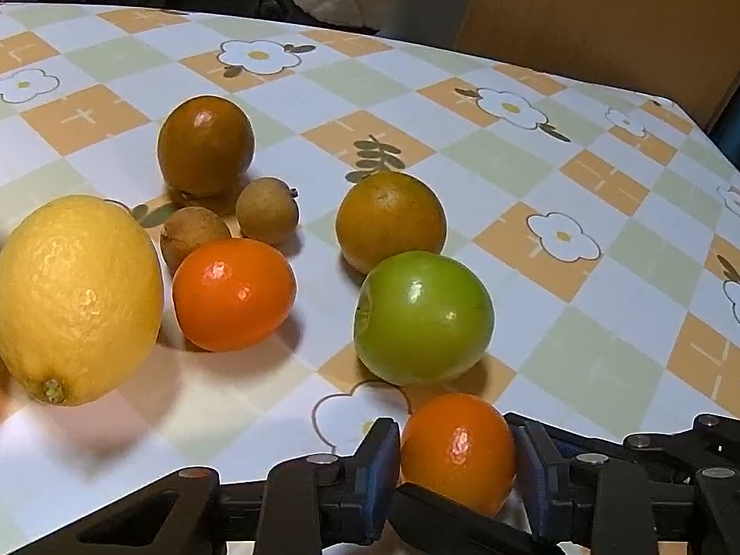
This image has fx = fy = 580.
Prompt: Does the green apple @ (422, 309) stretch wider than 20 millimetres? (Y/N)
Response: Y

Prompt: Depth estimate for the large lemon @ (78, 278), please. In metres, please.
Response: Around 0.132 metres.

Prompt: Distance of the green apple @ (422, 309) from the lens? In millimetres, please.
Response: It's about 183 millimetres away.

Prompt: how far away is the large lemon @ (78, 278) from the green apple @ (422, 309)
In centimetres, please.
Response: My estimate is 10.4 centimetres.

